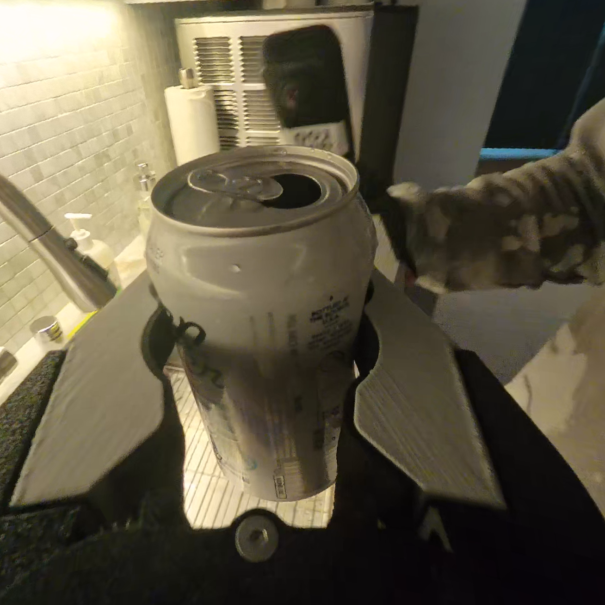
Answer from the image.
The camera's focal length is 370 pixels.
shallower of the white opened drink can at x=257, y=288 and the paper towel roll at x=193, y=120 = white opened drink can
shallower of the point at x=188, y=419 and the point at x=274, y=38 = point at x=274, y=38
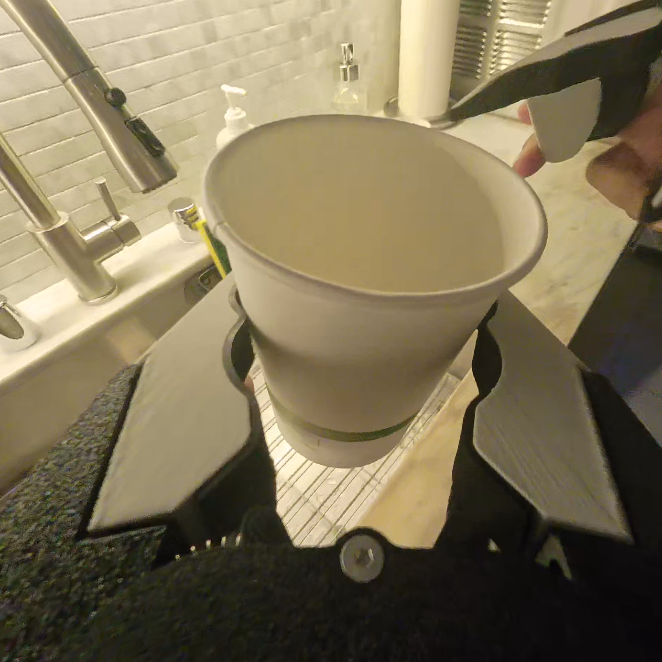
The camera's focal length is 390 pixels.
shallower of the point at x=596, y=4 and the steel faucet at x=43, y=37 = steel faucet at x=43, y=37
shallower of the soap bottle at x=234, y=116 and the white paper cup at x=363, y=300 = white paper cup
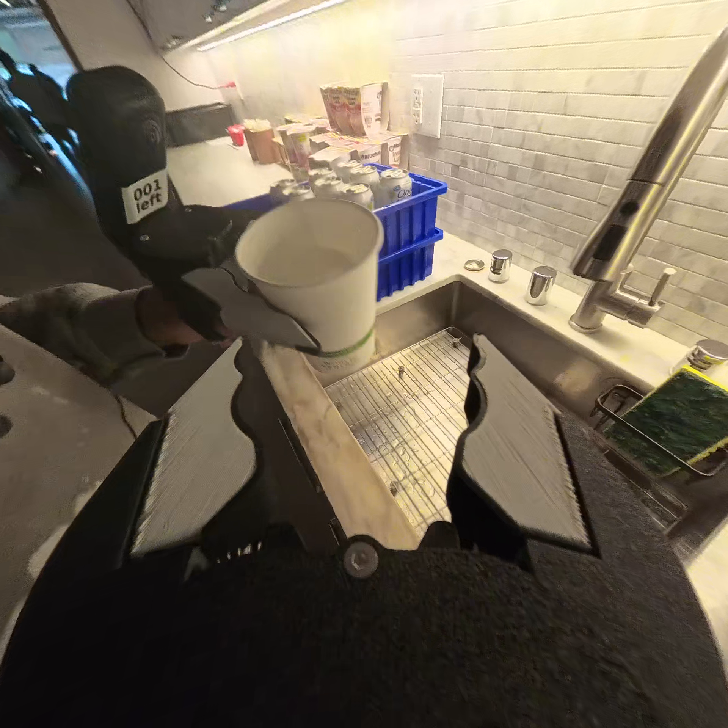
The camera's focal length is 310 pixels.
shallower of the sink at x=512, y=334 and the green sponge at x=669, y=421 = green sponge
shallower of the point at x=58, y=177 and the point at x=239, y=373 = point at x=239, y=373
